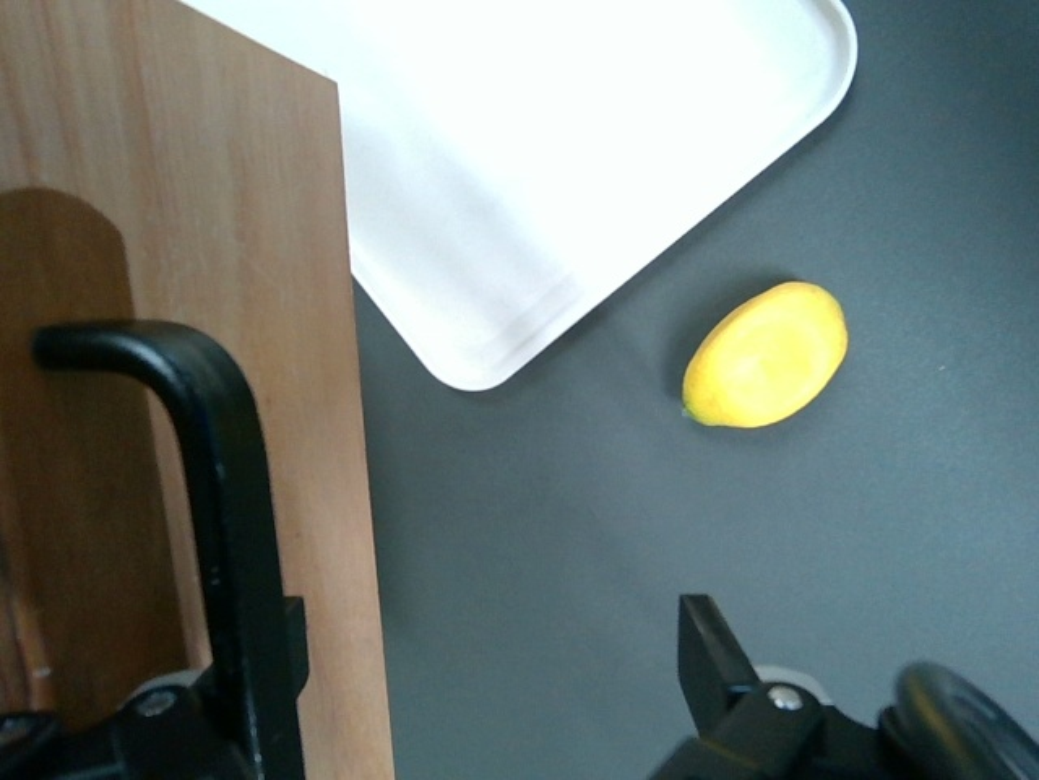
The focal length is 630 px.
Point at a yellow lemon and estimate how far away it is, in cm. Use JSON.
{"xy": [765, 353], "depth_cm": 28.8}
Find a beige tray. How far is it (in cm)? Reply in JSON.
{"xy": [536, 145], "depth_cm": 32.9}
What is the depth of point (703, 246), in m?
0.322
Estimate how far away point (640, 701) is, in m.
0.388
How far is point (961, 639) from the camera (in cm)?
33.2
